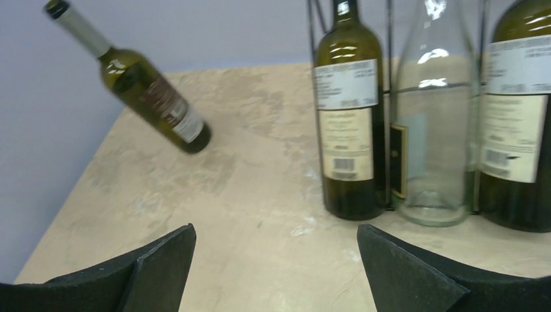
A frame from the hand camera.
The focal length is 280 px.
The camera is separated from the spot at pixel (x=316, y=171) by 0.429 m.
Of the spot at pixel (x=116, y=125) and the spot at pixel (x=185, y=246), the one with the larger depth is the spot at pixel (x=116, y=125).
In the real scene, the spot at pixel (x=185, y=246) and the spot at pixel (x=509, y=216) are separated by 0.299 m, point to point.
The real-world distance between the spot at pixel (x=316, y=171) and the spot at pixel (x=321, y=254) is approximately 0.123 m.
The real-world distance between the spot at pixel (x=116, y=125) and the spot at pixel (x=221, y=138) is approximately 0.326 m.
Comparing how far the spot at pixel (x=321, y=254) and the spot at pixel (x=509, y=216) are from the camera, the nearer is the spot at pixel (x=509, y=216).
